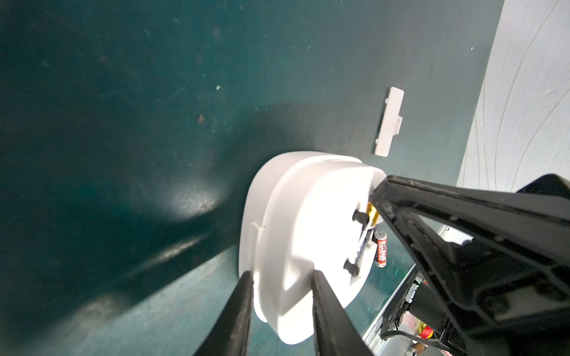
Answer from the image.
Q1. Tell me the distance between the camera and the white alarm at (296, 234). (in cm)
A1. About 8.1cm

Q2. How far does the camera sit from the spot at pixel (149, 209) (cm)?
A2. About 7.4cm

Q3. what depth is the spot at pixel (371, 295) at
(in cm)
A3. About 28.0cm

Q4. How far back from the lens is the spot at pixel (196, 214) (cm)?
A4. About 8.6cm

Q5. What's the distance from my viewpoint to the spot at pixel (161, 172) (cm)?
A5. About 7.3cm

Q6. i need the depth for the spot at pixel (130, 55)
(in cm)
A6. About 6.0cm

